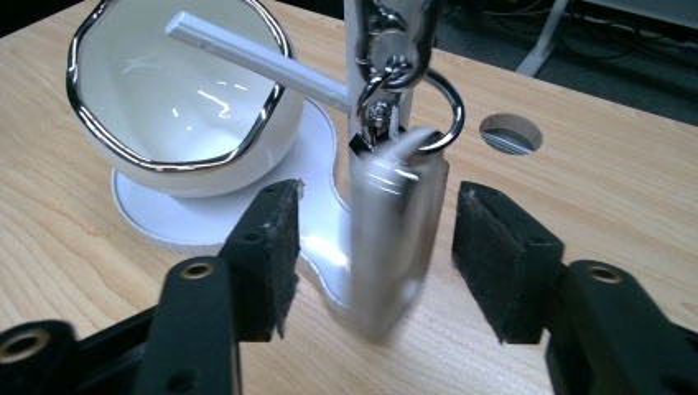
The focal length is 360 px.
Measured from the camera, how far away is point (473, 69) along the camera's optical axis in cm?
34.6

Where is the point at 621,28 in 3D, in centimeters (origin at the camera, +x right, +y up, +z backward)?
(116.3, 71.7, -151.2)

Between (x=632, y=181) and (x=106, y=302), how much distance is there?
36.6 centimetres

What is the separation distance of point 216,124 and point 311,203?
0.313 feet

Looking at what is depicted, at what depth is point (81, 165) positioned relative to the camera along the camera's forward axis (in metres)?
0.289

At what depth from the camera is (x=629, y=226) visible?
0.776 feet

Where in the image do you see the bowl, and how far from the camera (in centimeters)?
(180, 91), 25.6 centimeters

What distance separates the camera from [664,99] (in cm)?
127.0

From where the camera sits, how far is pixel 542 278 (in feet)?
0.241

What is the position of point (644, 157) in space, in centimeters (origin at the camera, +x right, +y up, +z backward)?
(22.7, 3.1, -27.3)

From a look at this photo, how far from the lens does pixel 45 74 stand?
1.212 ft

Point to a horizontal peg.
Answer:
[247, 53]

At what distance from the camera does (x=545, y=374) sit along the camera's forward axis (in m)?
0.185

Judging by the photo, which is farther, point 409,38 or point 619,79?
point 619,79

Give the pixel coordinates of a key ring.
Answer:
[448, 116]

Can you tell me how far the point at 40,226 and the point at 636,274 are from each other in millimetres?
399

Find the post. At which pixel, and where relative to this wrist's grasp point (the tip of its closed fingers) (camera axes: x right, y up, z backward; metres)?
(354, 32), offset (-0.007, 0.046, 0.026)

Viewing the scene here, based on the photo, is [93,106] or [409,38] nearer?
[409,38]

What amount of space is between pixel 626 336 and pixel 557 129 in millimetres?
284

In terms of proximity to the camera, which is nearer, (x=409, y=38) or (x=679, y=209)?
(x=409, y=38)

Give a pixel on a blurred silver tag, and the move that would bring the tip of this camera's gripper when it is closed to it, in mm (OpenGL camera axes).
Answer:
[387,239], offset (4, -8, -8)

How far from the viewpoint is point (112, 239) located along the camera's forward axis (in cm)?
24.5
